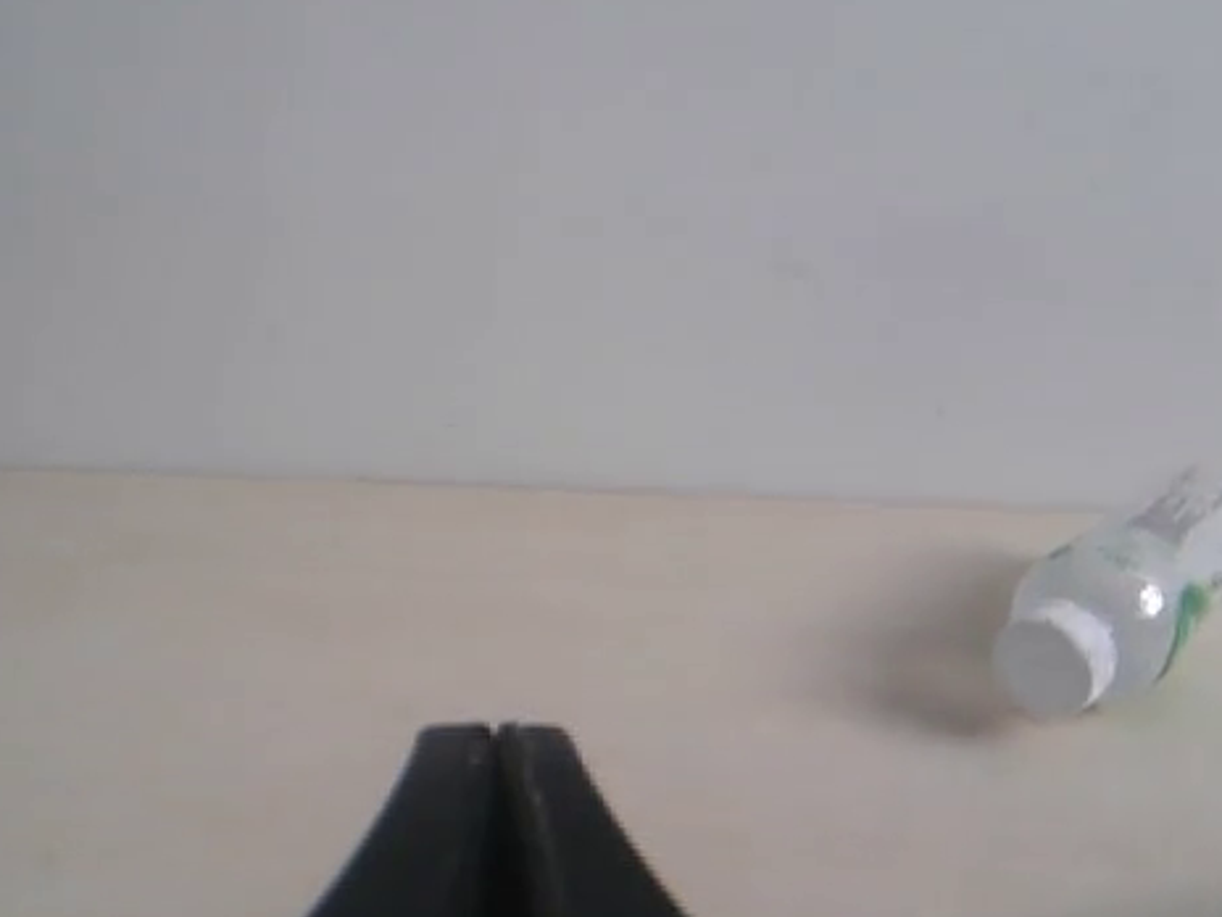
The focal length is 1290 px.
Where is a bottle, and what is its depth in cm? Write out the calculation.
Position in the image: (1110, 610)
Edge pixels: (1092, 531), (1173, 660)
Apparent span = √((1173 - 1092)² + (660 - 531)²) = 152 px
Actual span ≈ 5.8 cm
Distance from the camera = focal length · actual span / apparent span = 1290 · 5.8 / 152 = 49.2 cm
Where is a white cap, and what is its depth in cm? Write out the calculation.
Position in the image: (1057, 652)
Edge pixels: (1034, 609), (1080, 709)
Apparent span = √((1080 - 1034)² + (709 - 609)²) = 110 px
Actual span ≈ 4.1 cm
Distance from the camera = focal length · actual span / apparent span = 1290 · 4.1 / 110 = 48.1 cm
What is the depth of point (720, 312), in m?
0.67
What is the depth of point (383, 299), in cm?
66.8
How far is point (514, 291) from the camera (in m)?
0.66
